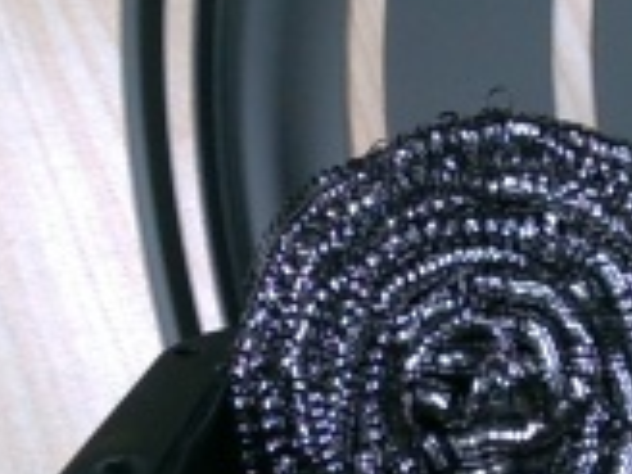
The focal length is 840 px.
Prompt: i need the depth for the point at [433, 441]
(in inches)
Response: 2.5 inches

Prompt: Now find how far the point at [448, 221] is from the point at [364, 67]. (in inches)
Response: 4.2 inches

Prompt: need distance the point at [514, 452] to the steel scourer at [522, 414]
(in inches)
Response: 0.1 inches

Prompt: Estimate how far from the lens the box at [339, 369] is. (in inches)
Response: Can't see any box

